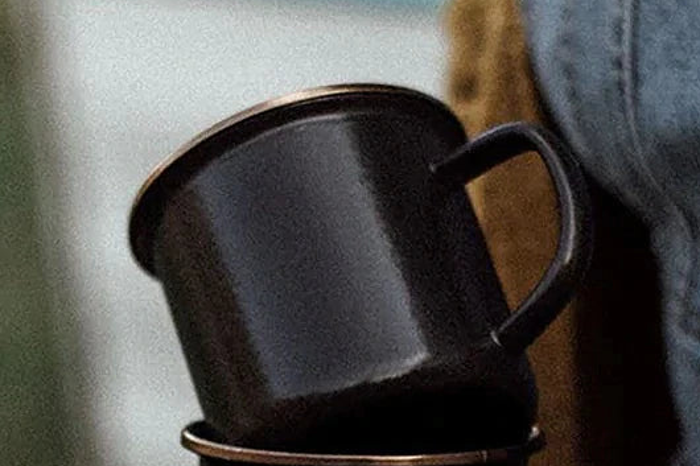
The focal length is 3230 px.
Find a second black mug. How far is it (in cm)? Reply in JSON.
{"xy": [351, 275], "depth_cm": 79.6}
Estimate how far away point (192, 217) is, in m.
0.817
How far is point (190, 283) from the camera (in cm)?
82.1
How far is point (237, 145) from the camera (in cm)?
80.9
